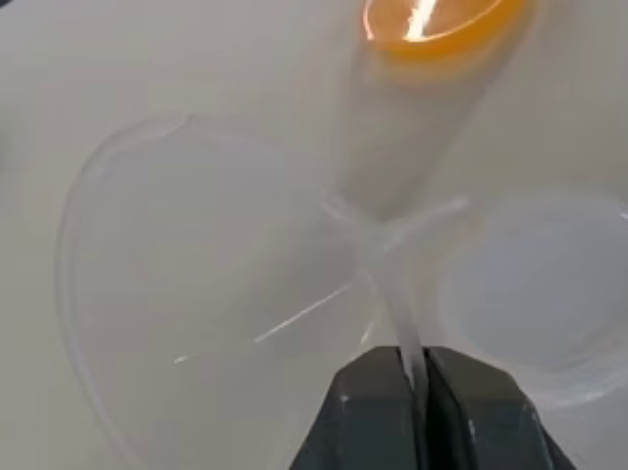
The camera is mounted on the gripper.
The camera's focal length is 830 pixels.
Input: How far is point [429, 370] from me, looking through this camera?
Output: 3.5 inches
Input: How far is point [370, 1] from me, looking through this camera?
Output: 19.2 inches
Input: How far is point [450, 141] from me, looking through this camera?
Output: 15.2 inches
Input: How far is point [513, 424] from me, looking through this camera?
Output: 2.8 inches
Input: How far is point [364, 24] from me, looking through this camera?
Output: 18.7 inches
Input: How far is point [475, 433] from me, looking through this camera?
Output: 2.8 inches
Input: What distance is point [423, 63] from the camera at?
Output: 17.2 inches
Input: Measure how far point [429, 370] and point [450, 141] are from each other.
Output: 12.1 inches
